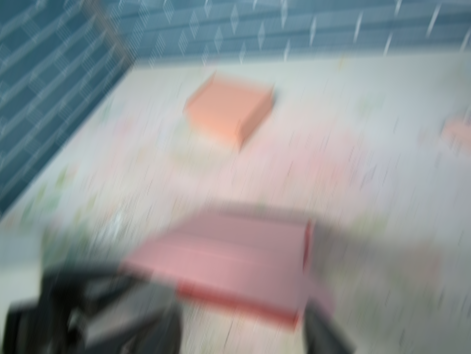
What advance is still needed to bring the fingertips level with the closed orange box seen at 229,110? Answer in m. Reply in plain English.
0.367m or so.
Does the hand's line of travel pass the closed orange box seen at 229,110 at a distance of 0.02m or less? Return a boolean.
false
